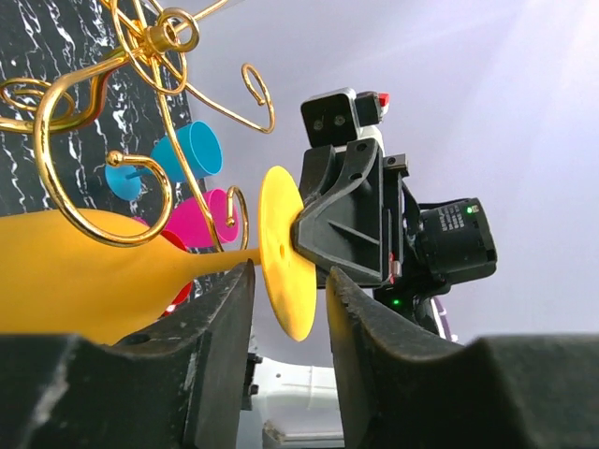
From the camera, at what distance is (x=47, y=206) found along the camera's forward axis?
0.460m

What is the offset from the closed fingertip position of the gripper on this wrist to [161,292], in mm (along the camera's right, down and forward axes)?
(-59, 11, 19)

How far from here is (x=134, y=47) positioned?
18.5 centimetres

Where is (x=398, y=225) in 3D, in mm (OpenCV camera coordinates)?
(72, -1, 249)

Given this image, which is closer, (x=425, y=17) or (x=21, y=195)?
(x=21, y=195)

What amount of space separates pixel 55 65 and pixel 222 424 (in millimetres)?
606

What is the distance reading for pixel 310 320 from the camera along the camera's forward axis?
0.164 meters

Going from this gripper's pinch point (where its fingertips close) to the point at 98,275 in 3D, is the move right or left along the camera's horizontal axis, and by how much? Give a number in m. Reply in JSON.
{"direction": "left", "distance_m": 0.080}

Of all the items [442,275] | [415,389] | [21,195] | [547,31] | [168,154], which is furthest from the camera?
[547,31]

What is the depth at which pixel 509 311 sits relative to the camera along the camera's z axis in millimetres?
679

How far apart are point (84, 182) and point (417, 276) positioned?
46.7 centimetres

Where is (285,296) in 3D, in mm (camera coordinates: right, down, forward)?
(-3, 27, 146)

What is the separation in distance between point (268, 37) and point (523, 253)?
70.4cm

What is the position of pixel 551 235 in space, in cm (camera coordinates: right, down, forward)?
(46.6, 1.5, 65.3)

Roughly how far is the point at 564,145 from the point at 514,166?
8.6cm

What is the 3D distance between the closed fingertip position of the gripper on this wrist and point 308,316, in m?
0.028

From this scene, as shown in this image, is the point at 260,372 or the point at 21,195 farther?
the point at 260,372

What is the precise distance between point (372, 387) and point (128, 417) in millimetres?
40

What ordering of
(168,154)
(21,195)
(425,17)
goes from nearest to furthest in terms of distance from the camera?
(21,195) < (168,154) < (425,17)

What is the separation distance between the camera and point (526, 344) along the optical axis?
0.034m

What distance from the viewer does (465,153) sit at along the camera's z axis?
0.694m

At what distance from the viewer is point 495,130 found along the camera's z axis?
0.676m

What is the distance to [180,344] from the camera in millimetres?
71

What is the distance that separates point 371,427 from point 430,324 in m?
0.305

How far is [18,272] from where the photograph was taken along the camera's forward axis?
0.482 ft

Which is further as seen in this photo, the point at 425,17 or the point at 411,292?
the point at 425,17

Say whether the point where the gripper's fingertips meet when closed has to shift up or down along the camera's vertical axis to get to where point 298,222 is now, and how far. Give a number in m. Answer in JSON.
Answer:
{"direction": "up", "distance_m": 0.021}
